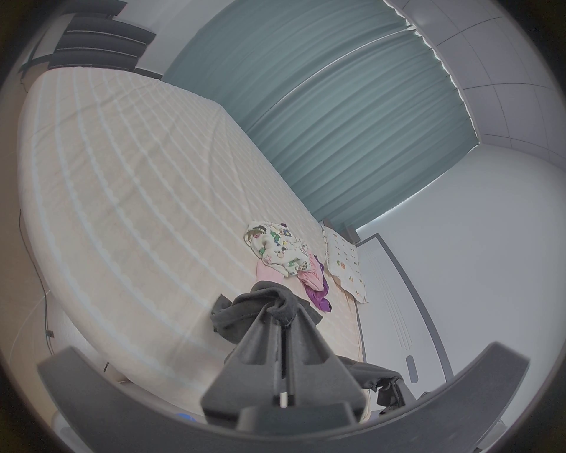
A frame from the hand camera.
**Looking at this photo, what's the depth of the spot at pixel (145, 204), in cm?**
From where the picture was taken, the spot at pixel (145, 204) is about 27.3 cm away.

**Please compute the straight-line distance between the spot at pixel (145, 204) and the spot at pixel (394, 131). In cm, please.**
The distance separating the spot at pixel (145, 204) and the spot at pixel (394, 131) is roughly 200.5 cm.

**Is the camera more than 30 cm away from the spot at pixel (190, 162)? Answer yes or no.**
Yes.

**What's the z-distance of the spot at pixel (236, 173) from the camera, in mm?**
Along the camera's viewing axis, the spot at pixel (236, 173) is 692 mm out.

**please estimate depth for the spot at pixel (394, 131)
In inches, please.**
In camera coordinates, the spot at pixel (394, 131) has a depth of 48.2 in.

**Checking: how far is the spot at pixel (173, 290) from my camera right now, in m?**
The spot at pixel (173, 290) sits 0.244 m from the camera.

